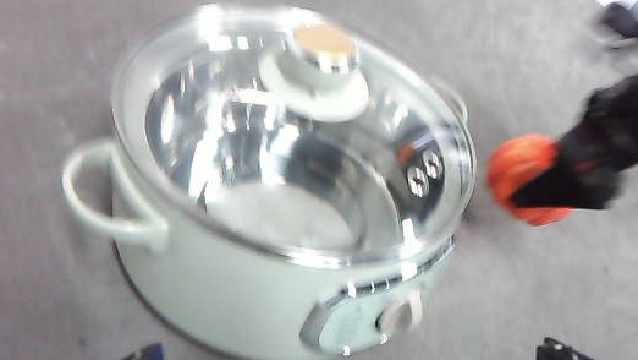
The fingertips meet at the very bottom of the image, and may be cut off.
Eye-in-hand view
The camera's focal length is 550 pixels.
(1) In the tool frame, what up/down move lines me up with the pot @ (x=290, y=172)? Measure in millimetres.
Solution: Down by 40 millimetres.
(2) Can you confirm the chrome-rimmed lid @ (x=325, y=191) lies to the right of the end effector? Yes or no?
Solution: No.
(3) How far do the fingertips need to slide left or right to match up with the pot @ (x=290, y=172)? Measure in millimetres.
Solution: Left by 56 millimetres.
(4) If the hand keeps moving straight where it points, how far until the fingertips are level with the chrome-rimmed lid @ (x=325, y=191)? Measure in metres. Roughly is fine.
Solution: 0.37 metres.
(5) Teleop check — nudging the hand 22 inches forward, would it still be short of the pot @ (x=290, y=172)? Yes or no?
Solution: No.
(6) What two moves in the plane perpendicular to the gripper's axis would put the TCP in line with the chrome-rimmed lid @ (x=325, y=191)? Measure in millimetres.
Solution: Left by 24 millimetres, down by 57 millimetres.
